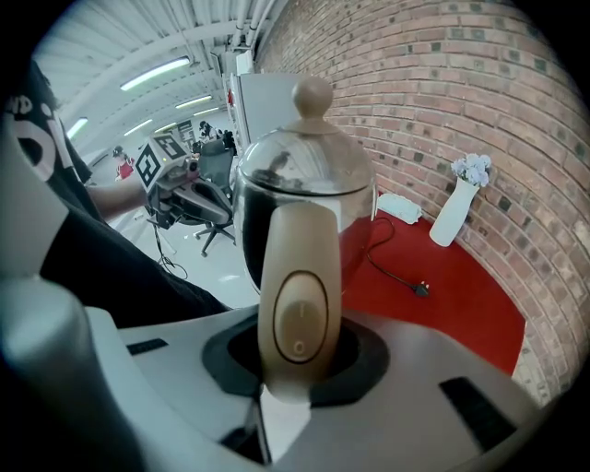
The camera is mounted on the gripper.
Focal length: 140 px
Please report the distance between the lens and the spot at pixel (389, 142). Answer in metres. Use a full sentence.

Seen from the camera, the spot at pixel (389, 142) lies at a depth of 0.525 metres.

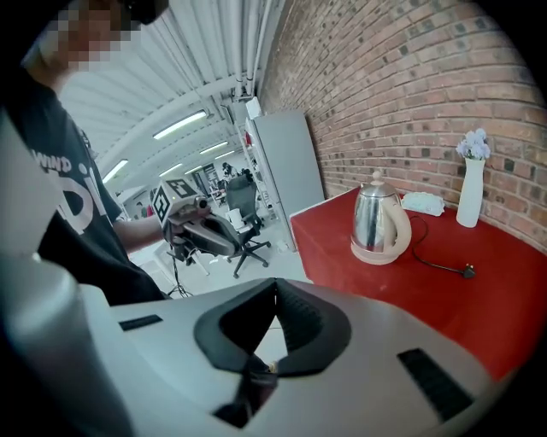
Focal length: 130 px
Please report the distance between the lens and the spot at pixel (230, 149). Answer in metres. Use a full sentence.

Seen from the camera, the spot at pixel (230, 149) lies at a depth of 4.068 metres.

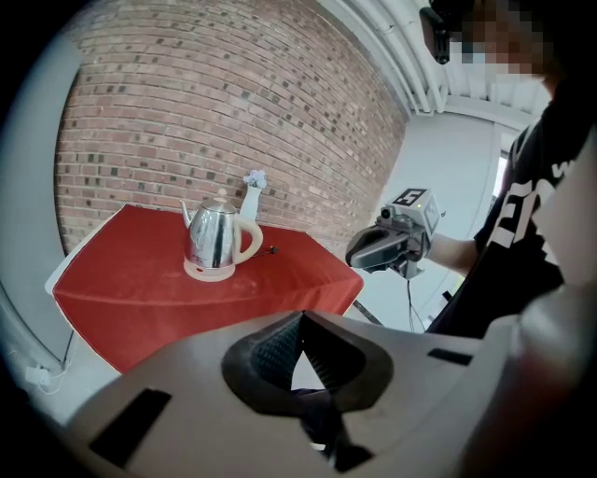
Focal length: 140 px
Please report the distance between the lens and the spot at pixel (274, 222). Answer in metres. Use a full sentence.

Seen from the camera, the spot at pixel (274, 222) lies at a depth of 0.991 metres.

